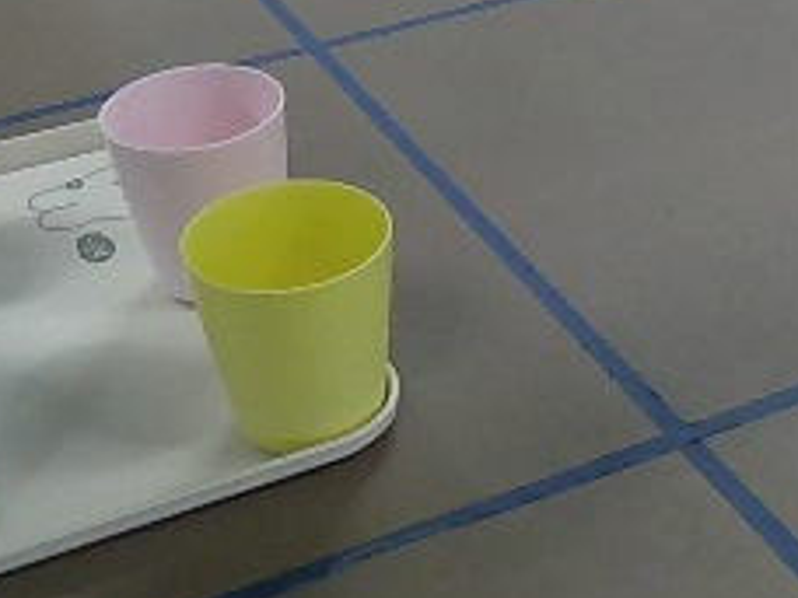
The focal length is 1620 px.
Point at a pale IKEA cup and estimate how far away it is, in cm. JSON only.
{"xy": [194, 131], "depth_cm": 70.7}
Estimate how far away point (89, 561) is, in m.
0.567
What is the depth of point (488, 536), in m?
0.569
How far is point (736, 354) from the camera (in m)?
0.653
